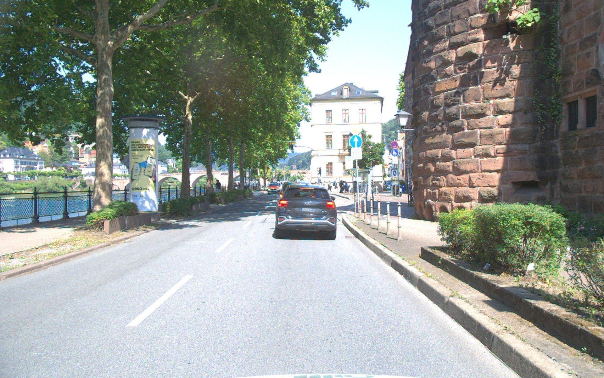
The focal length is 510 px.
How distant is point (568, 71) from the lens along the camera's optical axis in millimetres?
14414

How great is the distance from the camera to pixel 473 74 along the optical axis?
1594cm

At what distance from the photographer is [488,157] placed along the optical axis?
50.9 feet

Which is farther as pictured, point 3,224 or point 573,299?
point 3,224

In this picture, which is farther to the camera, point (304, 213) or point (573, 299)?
point (304, 213)

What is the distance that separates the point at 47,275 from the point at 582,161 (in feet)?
43.6

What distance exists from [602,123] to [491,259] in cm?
808

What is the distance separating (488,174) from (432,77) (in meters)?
3.79

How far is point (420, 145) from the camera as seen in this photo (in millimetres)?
18140

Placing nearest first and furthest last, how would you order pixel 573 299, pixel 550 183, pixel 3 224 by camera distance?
pixel 573 299, pixel 550 183, pixel 3 224

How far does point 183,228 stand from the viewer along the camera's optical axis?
18763 mm

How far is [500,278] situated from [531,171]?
988 centimetres

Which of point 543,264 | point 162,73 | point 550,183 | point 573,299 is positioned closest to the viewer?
point 573,299

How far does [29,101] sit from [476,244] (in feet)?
75.7

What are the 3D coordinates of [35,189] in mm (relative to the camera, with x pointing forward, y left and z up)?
(19178, 10241, -115)

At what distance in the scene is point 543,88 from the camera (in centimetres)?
1497

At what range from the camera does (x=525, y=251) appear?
6.56 m

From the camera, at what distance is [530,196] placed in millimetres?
15154

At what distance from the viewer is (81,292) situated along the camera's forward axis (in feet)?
25.4

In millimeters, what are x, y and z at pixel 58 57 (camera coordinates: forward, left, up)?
(15063, 7384, 3635)

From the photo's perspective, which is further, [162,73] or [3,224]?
[162,73]

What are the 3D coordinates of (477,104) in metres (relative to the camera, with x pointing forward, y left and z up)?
(15.86, -5.34, 2.42)

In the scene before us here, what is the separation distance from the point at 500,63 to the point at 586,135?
10.8 ft
